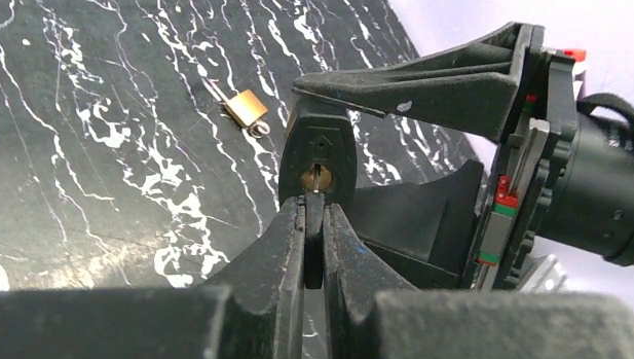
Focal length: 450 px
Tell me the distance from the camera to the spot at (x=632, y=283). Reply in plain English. About 650 mm.
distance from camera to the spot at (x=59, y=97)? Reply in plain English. The camera is 352 mm from the spot at (x=59, y=97).
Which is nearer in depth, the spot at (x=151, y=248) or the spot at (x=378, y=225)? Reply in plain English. The spot at (x=378, y=225).
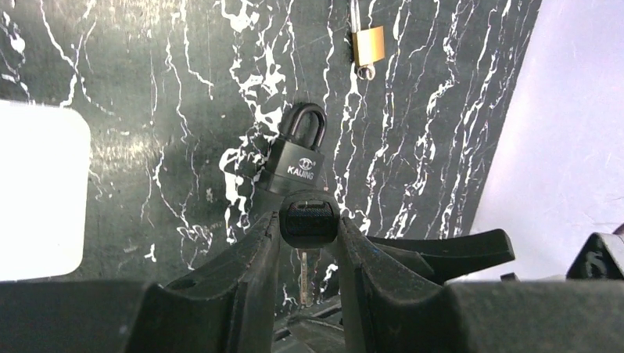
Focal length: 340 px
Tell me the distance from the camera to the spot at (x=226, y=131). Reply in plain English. About 278 mm.
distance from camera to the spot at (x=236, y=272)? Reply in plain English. The camera is 84 mm from the spot at (x=236, y=272).
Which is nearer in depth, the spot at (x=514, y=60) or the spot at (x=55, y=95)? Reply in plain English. The spot at (x=55, y=95).
